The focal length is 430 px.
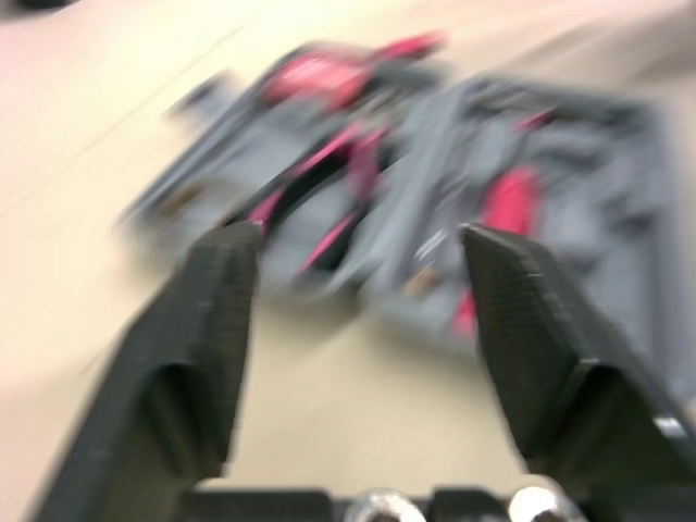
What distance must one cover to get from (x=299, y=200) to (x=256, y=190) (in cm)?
2.4

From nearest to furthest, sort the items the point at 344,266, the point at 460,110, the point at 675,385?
the point at 675,385
the point at 344,266
the point at 460,110

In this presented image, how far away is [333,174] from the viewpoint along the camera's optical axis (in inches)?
9.60

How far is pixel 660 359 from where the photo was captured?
0.517 ft

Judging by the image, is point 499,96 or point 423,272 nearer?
point 423,272

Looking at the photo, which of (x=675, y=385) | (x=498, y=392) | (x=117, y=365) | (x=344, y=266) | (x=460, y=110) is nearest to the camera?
(x=117, y=365)

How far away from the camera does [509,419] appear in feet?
0.254

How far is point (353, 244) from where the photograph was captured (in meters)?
0.212

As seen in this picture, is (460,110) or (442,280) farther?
(460,110)

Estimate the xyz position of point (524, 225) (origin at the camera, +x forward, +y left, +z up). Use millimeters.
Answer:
(211, -88, 17)

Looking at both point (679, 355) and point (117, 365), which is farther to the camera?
point (679, 355)

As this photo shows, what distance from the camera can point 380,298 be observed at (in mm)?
185

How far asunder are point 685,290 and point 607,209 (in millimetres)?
57

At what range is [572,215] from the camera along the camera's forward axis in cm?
21.9

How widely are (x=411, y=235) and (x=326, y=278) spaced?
0.049 metres

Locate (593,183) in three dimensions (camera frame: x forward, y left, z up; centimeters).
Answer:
(23.3, -13.6, 4.3)

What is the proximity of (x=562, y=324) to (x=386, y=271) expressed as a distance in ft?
0.448

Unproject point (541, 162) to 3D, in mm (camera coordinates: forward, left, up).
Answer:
(247, -113, 57)

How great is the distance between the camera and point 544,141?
0.257 m

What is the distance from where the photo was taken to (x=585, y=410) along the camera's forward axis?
62mm

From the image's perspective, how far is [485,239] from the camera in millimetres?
88

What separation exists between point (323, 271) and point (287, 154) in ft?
0.284

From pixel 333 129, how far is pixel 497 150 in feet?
0.325
